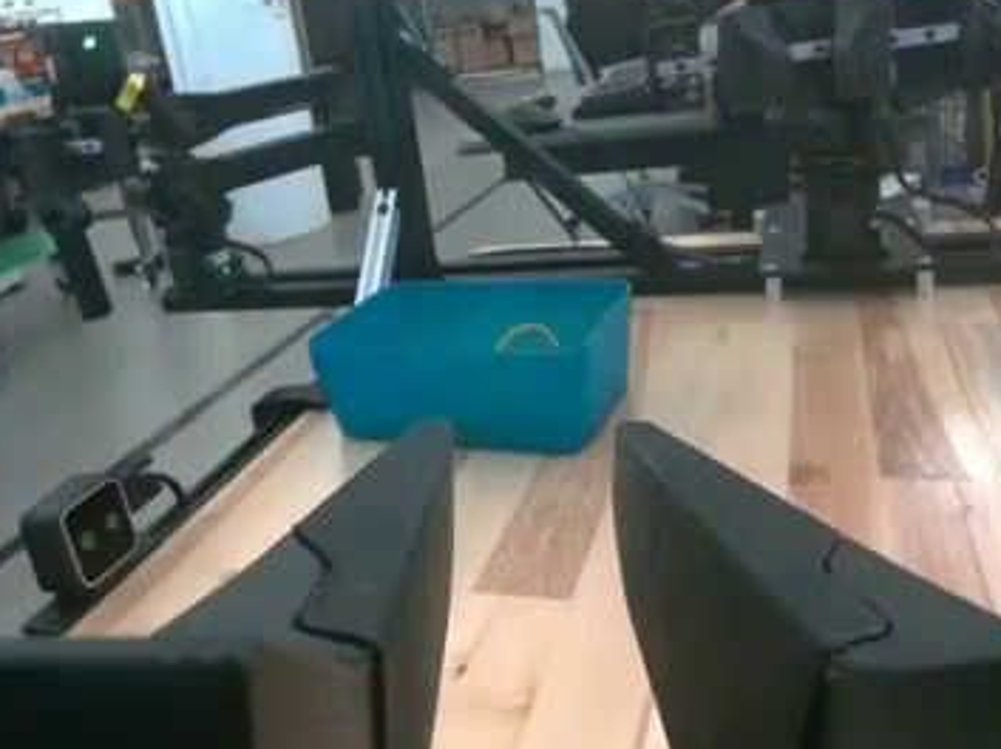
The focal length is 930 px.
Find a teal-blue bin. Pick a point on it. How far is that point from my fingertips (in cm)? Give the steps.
Where the fingertips would meet: pixel (541, 452), depth ≈ 10.9 cm
Teal-blue bin: pixel (486, 356), depth ≈ 51.9 cm
Ahead = object depth - fingertip depth = 51.9 - 10.9 = 41.0 cm
Right of the fingertips ≈ 0.9 cm
Down from the fingertips ≈ 1.6 cm
Total distance = √(ahead² + right² + down²) = √(41.0² + 0.9² + 1.6²) = 41.0 cm
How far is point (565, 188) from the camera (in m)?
0.767
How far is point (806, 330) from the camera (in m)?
0.650
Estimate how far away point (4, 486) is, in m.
2.545
